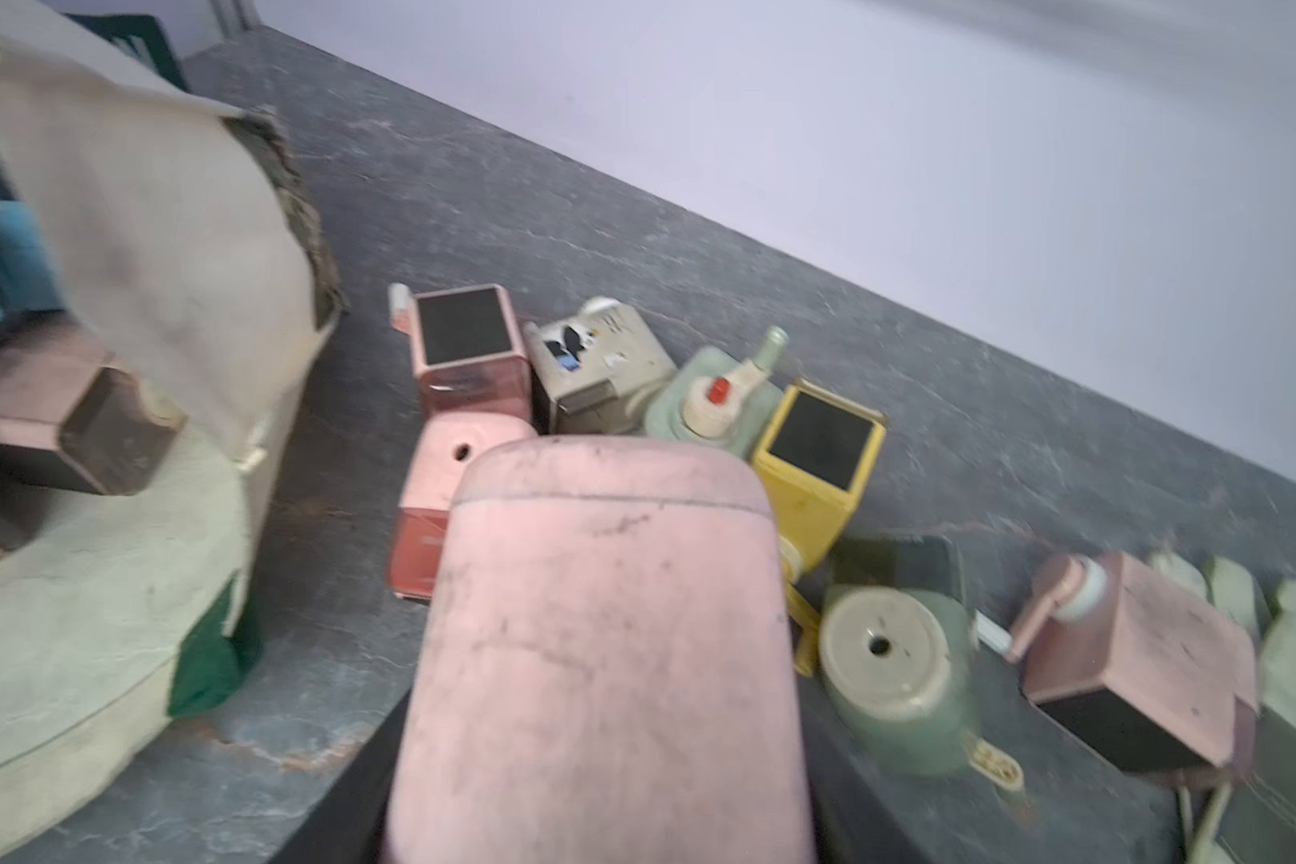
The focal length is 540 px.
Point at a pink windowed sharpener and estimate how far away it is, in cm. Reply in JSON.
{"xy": [470, 355], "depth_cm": 26.3}
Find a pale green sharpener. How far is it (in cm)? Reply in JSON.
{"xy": [717, 414], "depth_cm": 25.0}
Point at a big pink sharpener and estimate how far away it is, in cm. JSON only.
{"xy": [602, 611], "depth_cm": 6.9}
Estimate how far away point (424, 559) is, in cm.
22.6
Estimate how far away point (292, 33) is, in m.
0.582
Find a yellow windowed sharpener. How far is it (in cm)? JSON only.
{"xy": [817, 461], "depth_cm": 24.1}
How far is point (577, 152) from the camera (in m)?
0.497
